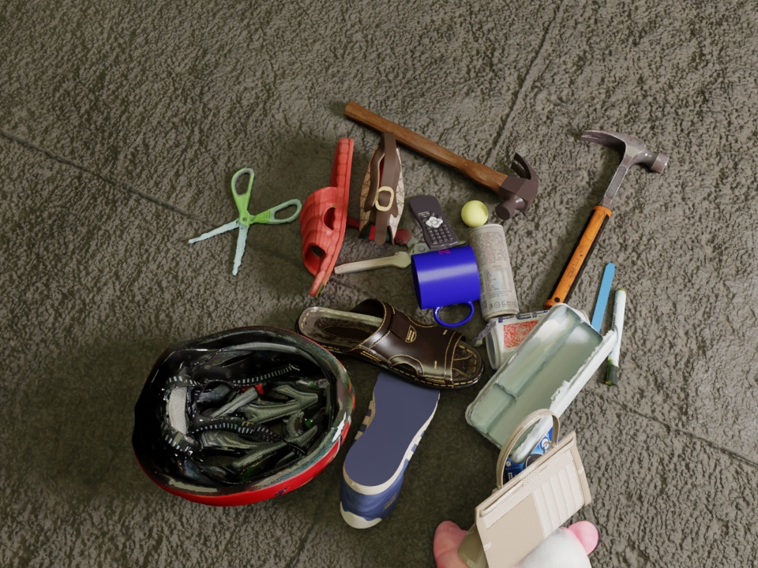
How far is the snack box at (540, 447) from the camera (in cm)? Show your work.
Edges: (495, 469), (559, 421)
True span across the view ≈ 11.0 cm
Span in pixels = sqrt((559 - 495)^2 + (469 - 421)^2) = 80 px
Focal length ≈ 720 px
Depth = focal length * true span / span in pixels = 720 * 11.0 / 80 = 99.0 cm
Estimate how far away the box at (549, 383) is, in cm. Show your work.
Edges: (587, 319), (487, 439)
True span across the view ≈ 19.7 cm
Span in pixels = sqrt((587 - 487)^2 + (439 - 319)^2) = 156 px
Depth = focal length * true span / span in pixels = 720 * 19.7 / 156 = 90.9 cm
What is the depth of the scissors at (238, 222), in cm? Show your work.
Edges: (287, 200), (236, 274)
True span across the view ≈ 13.3 cm
Span in pixels = sqrt((287 - 236)^2 + (274 - 200)^2) = 90 px
Depth = focal length * true span / span in pixels = 720 * 13.3 / 90 = 106.4 cm
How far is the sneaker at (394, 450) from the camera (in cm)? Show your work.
Edges: (410, 382), (352, 527)
True span across the view ≈ 20.7 cm
Span in pixels = sqrt((410 - 352)^2 + (527 - 382)^2) = 156 px
Depth = focal length * true span / span in pixels = 720 * 20.7 / 156 = 95.5 cm
